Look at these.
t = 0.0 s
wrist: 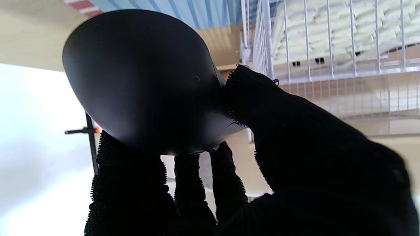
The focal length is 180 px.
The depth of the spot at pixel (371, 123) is 45.9 centimeters.
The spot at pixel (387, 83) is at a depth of 44.1 centimeters.
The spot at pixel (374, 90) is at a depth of 45.1 centimeters.
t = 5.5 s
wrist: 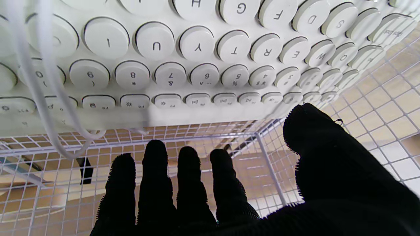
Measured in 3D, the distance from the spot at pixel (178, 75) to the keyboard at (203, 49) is 1.9 centimeters.
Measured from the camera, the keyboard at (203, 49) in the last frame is 8.4 centimeters away.
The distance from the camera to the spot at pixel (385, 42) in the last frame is 10.6 centimeters.
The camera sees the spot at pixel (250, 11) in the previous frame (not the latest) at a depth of 21.7 centimeters.
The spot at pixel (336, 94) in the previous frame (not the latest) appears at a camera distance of 47.5 centimeters.
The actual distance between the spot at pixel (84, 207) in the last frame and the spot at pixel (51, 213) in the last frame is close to 5.2 centimeters.
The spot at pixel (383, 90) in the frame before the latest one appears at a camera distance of 44.5 centimeters.
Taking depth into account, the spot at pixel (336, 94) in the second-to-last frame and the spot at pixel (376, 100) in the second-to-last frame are 9.1 centimeters apart.
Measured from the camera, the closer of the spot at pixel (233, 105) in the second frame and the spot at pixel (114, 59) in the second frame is the spot at pixel (114, 59) in the second frame.
